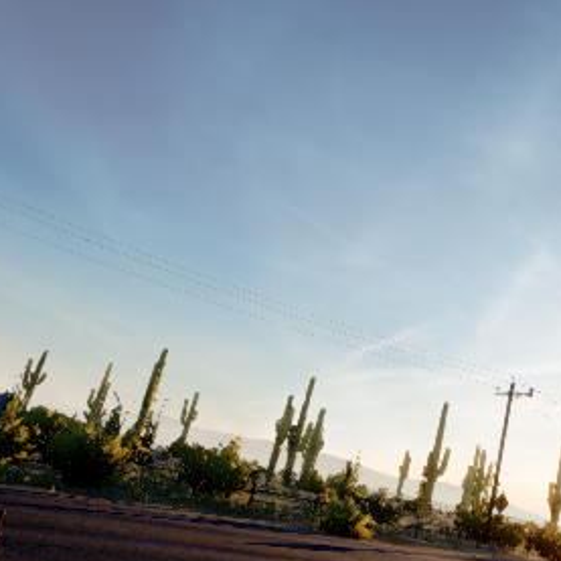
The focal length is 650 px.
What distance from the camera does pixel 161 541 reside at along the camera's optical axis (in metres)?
11.8

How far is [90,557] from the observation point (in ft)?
30.0

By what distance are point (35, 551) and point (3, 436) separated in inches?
453

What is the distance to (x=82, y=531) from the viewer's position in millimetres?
11228

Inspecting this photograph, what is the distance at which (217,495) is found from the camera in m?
21.8

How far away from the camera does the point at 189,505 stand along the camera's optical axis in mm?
20420

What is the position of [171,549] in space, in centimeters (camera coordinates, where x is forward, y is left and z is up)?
(1105, 160, -441)

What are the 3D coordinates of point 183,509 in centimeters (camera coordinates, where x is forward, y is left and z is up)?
(1938, 248, -661)

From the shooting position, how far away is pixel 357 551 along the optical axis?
16.5m

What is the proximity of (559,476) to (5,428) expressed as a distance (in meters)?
42.2

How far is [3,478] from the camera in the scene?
54.2 feet

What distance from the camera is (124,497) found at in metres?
19.2

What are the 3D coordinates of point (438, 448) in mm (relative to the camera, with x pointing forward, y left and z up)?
(50306, -13093, -13691)

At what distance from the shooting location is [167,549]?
1095 centimetres
